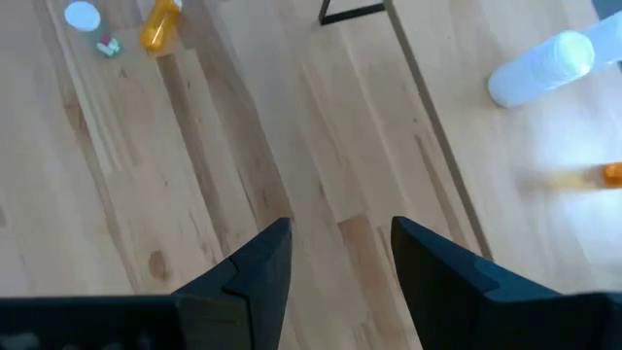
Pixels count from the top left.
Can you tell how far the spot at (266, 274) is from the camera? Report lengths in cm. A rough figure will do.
I'd estimate 7 cm.
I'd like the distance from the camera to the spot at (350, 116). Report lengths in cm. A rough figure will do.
I'd estimate 39 cm.
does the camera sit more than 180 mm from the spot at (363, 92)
yes
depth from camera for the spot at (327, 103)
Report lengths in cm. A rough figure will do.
That's 38 cm.
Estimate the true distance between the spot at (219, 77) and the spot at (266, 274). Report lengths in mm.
Approximately 339 mm.
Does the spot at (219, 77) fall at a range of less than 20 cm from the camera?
no
